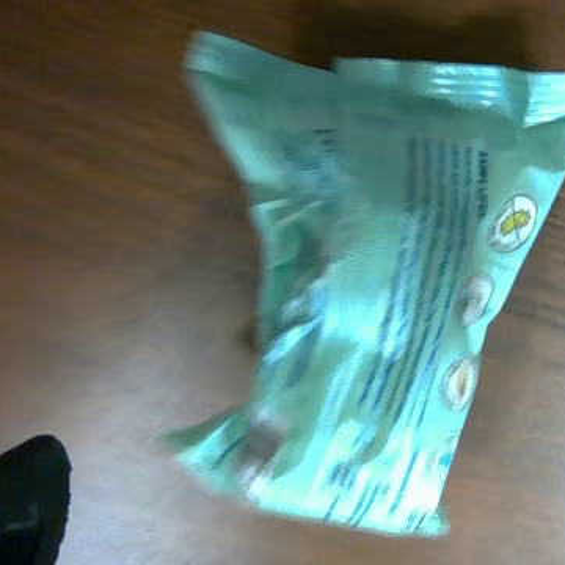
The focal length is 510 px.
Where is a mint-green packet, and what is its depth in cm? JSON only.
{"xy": [400, 157], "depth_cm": 9.0}
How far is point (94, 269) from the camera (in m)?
0.14
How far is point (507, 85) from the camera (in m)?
0.10
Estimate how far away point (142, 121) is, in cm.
12.8
